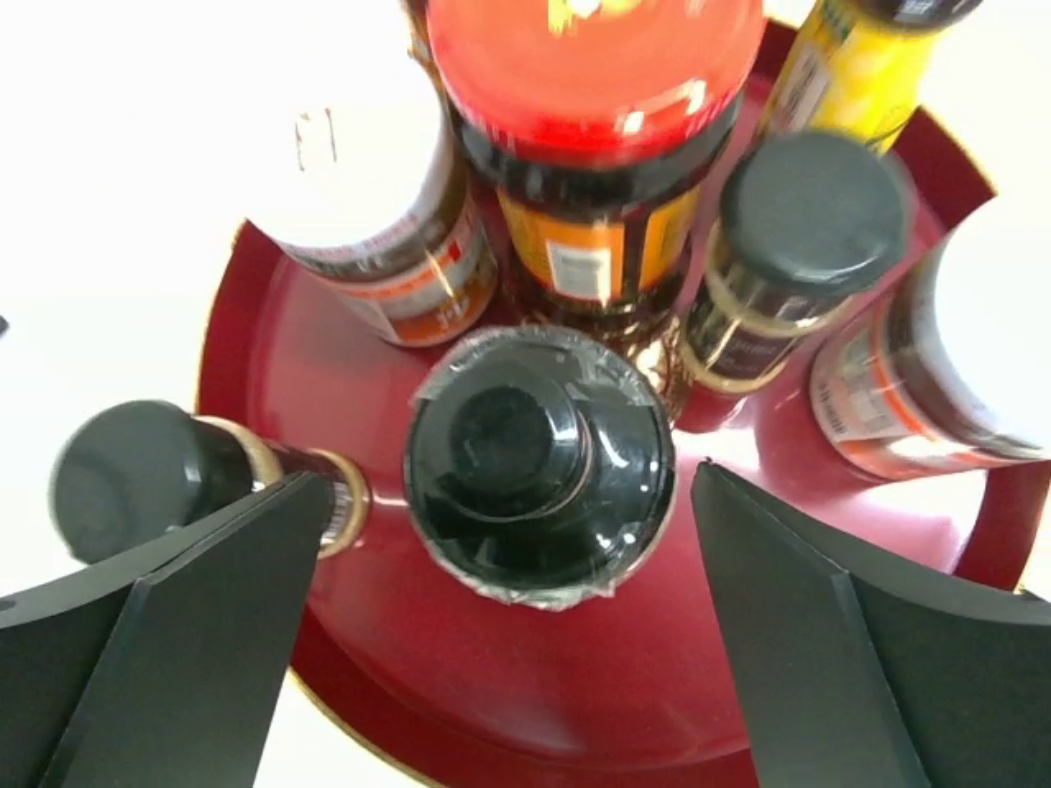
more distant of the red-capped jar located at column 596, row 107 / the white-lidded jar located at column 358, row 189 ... the white-lidded jar
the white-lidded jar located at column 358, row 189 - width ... 2.1 inches
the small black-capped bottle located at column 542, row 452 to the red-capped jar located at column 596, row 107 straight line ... 2.5 inches
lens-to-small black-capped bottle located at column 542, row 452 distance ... 4.2 inches
